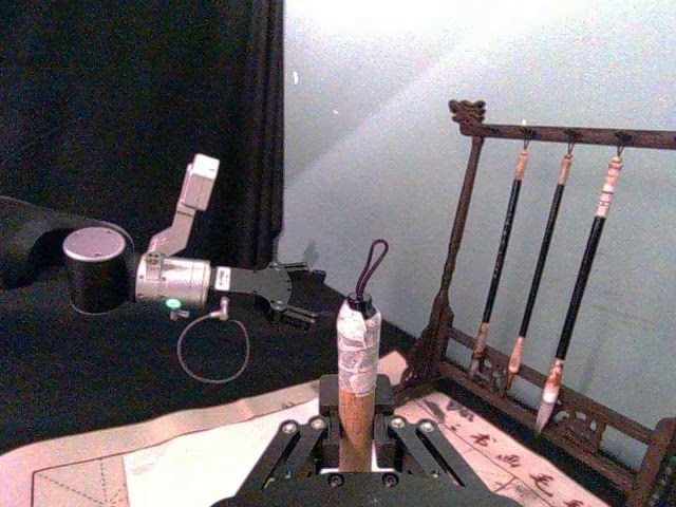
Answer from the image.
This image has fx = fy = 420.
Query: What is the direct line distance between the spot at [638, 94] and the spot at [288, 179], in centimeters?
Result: approx. 77.1 cm
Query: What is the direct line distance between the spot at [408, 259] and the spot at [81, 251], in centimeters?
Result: approx. 49.7 cm
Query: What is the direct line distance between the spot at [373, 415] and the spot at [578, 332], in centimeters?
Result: approx. 46.0 cm
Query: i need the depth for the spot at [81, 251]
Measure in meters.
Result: approx. 0.423 m
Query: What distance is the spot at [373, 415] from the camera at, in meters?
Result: approx. 0.143 m
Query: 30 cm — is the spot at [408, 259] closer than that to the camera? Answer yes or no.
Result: no
